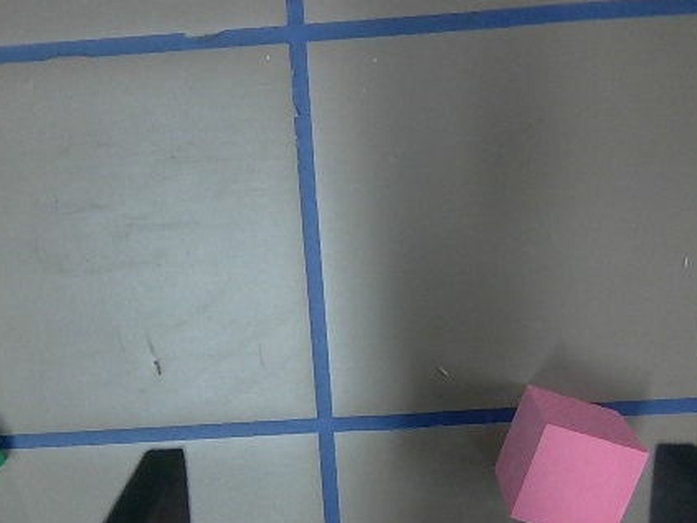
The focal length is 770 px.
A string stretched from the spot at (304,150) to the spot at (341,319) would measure 10.3 centimeters.
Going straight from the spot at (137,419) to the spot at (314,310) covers 13.2 centimeters.
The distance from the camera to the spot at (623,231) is 44.9 centimeters.
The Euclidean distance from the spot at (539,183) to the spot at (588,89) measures 5.9 centimeters.
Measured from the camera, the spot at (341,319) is 46.6 centimeters away.
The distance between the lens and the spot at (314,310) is 46.6 centimeters.
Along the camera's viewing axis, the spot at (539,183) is 44.6 centimeters out.
